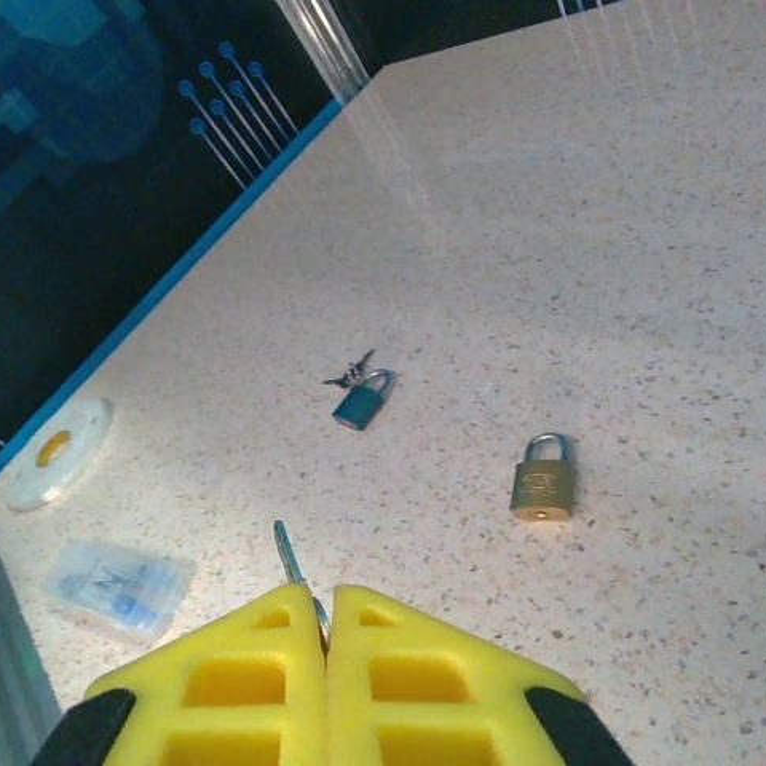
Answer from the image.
Turn this photo 90° to the right: does the brass padlock at column 544, row 482 end up above or below the teal padlock at column 371, row 394?
Answer: below
If a gripper meant to grasp the rightmost of the teal padlock at column 371, row 394 or the brass padlock at column 544, row 482 in the image slipped onto the other one, which did it end up grasping?
Answer: the teal padlock
